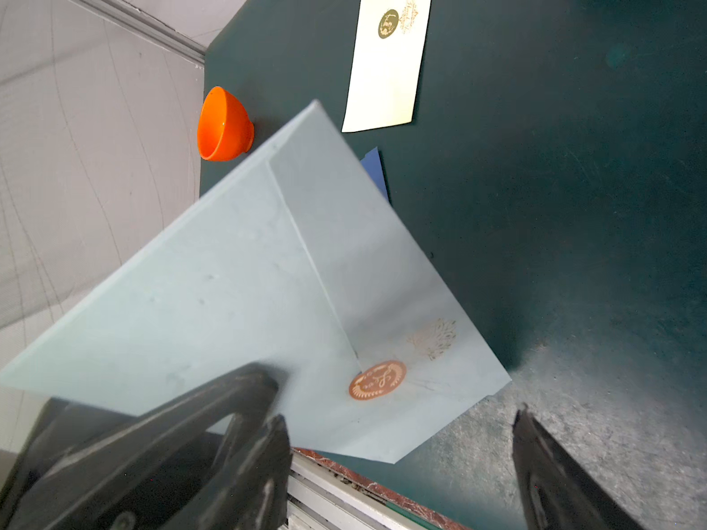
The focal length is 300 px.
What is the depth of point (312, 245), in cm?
9.7
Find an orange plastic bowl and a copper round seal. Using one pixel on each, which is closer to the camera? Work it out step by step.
Orange plastic bowl: pixel (224, 131), depth ≈ 46.6 cm
Copper round seal: pixel (382, 377), depth ≈ 15.6 cm
Comparison: 15.6 < 46.6
Closer: copper round seal
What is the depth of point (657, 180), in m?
0.191
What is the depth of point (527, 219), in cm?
23.7
